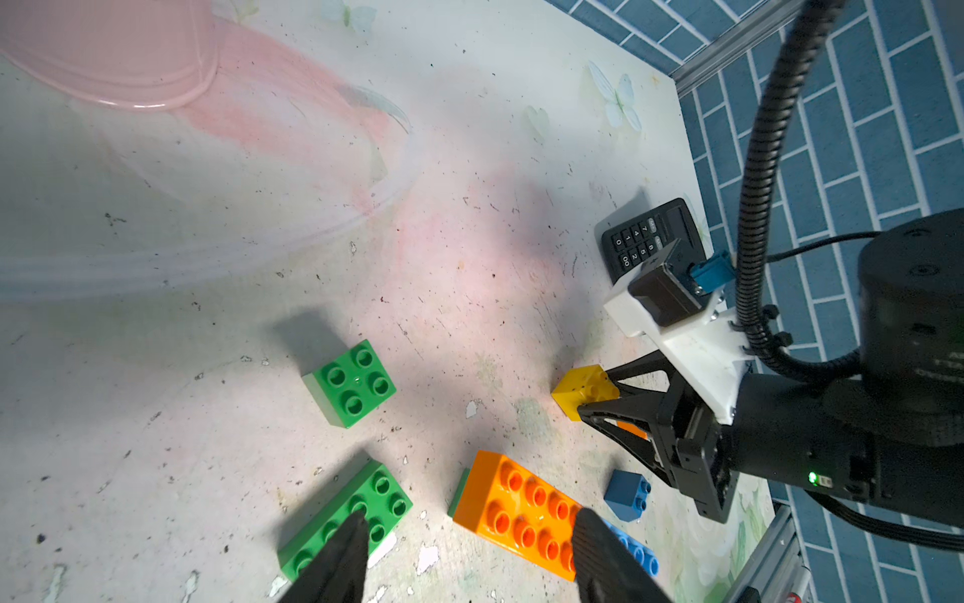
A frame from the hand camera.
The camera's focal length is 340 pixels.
1. Is the gripper going to be short of the green oblong plastic brick near 353,501 even after moving 13 centimetres in the direction it points?
No.
2. The black calculator near 646,235 is on the left or the right of the end effector?
Right.
3. Would you say the orange oblong plastic brick near 517,510 is less than 10 centimetres from the gripper's fingertips?
Yes.
4. Give the along-axis distance from the fingertip plane to the green square plastic brick near 352,384. Roughly is fine. Say it as you would aloud.
Eight centimetres.
